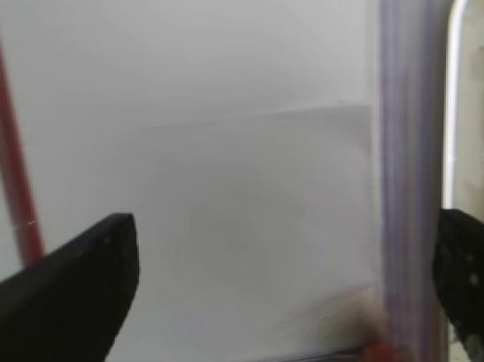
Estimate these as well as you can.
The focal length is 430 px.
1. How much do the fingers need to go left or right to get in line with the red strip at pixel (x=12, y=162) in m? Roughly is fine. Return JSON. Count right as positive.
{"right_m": -0.12}
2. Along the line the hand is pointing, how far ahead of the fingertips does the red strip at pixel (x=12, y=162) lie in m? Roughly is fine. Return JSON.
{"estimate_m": 0.07}
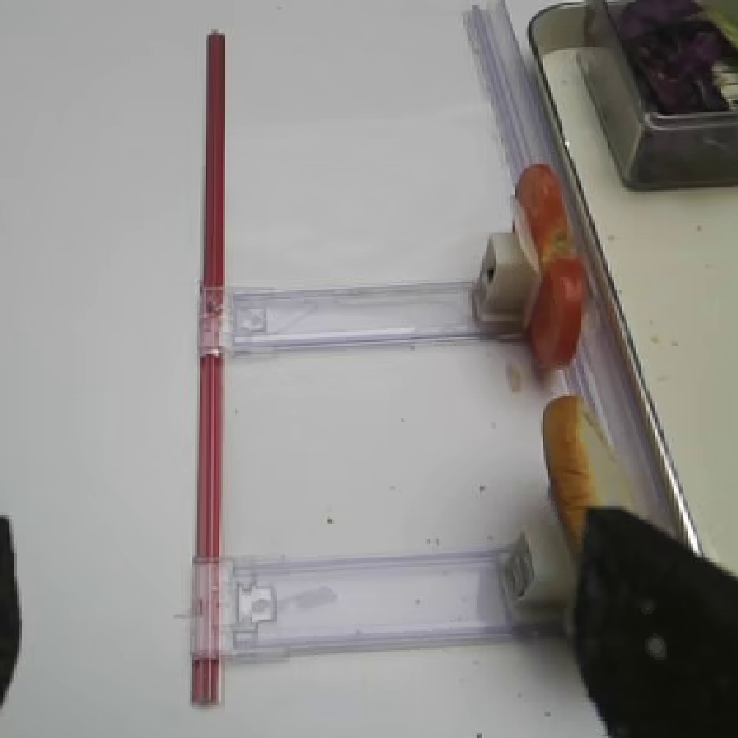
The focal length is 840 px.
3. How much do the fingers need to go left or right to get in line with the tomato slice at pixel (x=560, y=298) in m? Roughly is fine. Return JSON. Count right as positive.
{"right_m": 0.11}
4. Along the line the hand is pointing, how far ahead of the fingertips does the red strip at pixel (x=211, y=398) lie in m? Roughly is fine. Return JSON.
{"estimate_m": 0.25}
